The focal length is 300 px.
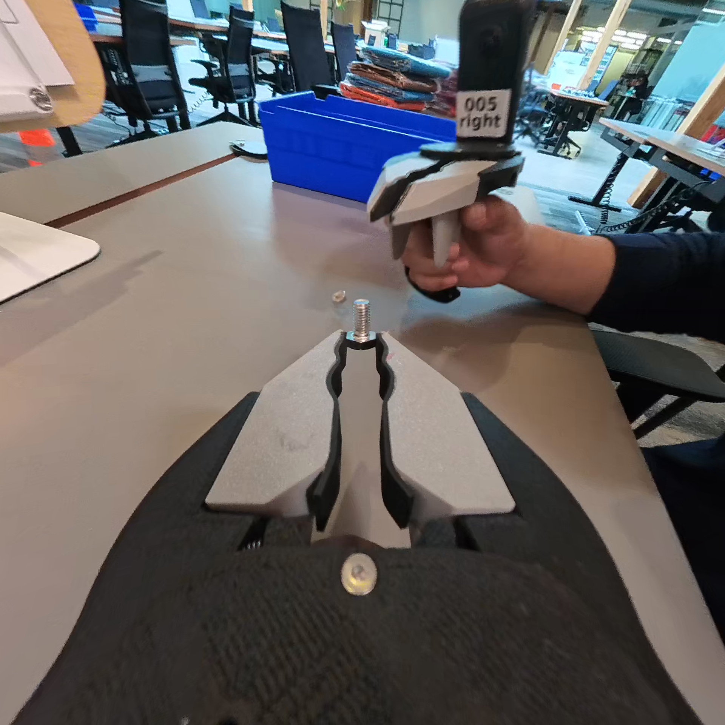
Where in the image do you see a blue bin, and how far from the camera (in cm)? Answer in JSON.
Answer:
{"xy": [333, 149], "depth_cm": 44.6}

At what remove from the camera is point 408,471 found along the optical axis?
0.07 m

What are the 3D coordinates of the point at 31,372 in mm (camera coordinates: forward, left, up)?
(206, 223, -7)

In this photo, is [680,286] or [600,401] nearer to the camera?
[600,401]

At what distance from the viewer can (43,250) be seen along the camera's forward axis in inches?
11.56

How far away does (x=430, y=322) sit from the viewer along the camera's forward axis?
0.989ft

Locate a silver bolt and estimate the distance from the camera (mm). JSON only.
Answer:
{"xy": [361, 318], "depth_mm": 134}

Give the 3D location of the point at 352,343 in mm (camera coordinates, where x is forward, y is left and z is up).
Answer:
(139, 5, 9)

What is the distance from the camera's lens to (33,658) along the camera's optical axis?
0.12 meters

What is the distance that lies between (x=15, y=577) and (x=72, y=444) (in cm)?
6.5

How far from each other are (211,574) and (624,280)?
426 millimetres

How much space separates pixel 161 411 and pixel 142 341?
7.3 centimetres

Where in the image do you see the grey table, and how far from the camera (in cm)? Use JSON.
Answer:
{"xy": [196, 313], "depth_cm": 26.6}

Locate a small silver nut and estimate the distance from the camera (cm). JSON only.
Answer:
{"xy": [338, 295], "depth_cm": 30.8}

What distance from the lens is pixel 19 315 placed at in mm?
239

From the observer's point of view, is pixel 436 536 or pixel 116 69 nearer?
pixel 436 536

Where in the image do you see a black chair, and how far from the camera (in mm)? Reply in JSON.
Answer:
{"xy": [659, 368], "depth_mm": 401}

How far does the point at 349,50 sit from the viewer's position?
7.559 ft

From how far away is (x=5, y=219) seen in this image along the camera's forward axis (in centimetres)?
32.2

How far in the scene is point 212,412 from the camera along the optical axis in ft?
0.67

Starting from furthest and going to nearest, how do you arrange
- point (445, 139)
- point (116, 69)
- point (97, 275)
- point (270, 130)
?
point (116, 69), point (445, 139), point (270, 130), point (97, 275)

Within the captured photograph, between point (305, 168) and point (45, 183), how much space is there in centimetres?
34.4
